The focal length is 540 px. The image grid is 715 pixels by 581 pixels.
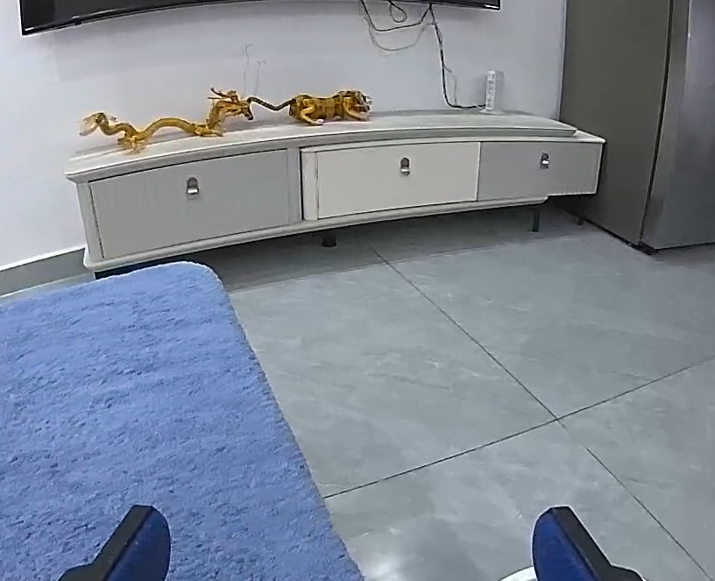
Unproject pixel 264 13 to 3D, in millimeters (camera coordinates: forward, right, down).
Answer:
(1532, -286, -886)

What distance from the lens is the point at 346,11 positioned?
1.631 metres

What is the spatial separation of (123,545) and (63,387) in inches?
12.31

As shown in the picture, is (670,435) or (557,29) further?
(557,29)

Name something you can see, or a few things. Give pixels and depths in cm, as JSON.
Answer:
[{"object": "steel fridge", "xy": [685, 51], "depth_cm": 146.9}]

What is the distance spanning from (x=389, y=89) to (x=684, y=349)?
1.270 metres

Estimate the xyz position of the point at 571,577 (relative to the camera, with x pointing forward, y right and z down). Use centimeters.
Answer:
(8.3, 4.0, 5.1)

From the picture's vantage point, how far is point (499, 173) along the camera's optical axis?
1.797 meters

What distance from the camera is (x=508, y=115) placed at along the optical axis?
195.3 centimetres

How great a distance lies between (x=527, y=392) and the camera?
1.115m

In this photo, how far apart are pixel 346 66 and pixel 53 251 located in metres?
1.138

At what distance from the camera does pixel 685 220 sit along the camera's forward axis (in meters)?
1.838

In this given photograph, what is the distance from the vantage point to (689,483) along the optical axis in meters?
0.857

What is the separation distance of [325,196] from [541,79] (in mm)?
1131

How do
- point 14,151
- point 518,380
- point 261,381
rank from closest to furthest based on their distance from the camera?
1. point 261,381
2. point 518,380
3. point 14,151

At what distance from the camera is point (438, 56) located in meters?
1.827

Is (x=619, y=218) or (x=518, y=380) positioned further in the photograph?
(x=619, y=218)

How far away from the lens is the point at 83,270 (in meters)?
1.618
